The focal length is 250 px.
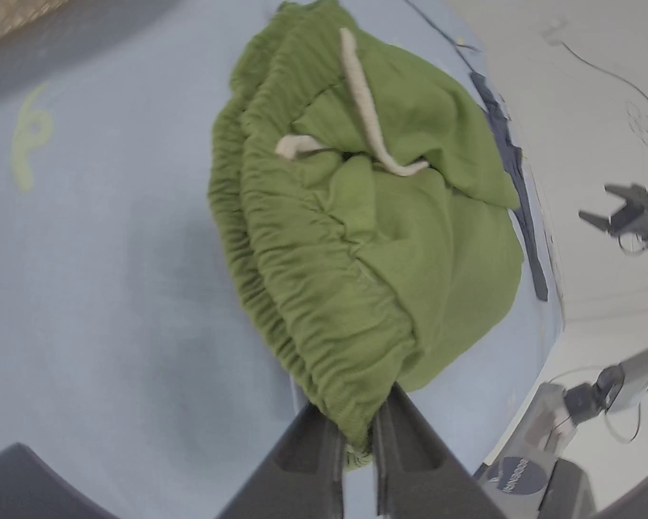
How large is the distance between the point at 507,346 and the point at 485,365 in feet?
0.317

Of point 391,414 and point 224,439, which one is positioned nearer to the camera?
point 391,414

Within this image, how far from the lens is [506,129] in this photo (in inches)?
21.92

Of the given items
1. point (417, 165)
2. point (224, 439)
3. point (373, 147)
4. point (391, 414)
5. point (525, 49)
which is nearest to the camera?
point (391, 414)

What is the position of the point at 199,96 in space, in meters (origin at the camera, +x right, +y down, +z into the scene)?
(-0.069, -0.086, 0.111)

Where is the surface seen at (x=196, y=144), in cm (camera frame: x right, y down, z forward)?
(-6.4, -5.5, 10.8)

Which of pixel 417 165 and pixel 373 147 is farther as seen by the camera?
pixel 417 165

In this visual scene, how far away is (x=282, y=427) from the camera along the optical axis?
0.343ft

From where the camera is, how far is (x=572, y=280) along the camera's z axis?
2.110 ft

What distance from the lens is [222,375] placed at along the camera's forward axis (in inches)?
3.79

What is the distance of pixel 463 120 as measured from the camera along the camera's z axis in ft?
0.564

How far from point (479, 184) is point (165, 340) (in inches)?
9.90

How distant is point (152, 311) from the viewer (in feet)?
0.284

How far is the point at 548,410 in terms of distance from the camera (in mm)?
313

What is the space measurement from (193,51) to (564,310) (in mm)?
1176

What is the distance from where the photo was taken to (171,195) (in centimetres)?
9.8

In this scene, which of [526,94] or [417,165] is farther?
[526,94]

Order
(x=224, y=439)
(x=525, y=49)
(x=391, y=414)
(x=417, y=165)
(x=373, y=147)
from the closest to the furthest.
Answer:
(x=391, y=414)
(x=224, y=439)
(x=373, y=147)
(x=417, y=165)
(x=525, y=49)

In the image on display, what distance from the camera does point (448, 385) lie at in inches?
7.16

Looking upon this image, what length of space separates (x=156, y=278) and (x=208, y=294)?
0.022 metres

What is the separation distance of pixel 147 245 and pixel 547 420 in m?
0.608

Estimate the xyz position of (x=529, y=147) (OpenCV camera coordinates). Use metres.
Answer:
(0.888, -0.492, 0.784)

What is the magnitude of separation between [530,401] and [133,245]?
24.04 inches
